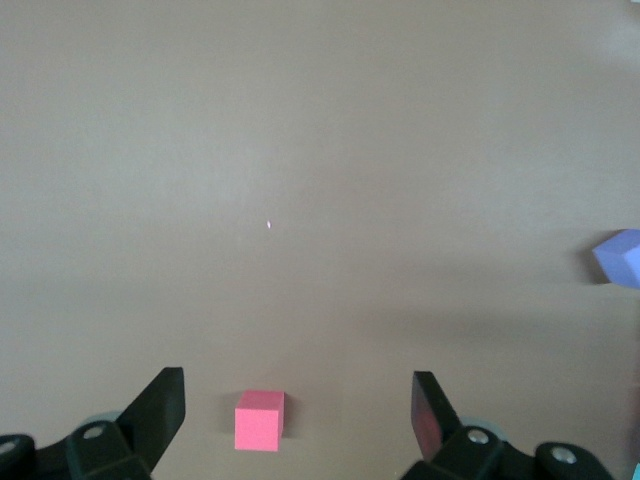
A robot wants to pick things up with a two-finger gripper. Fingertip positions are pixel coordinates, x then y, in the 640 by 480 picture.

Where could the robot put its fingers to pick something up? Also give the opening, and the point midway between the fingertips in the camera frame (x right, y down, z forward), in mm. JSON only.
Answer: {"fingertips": [[233, 416], [288, 419]], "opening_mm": 80, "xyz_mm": [-90, 252, 559]}

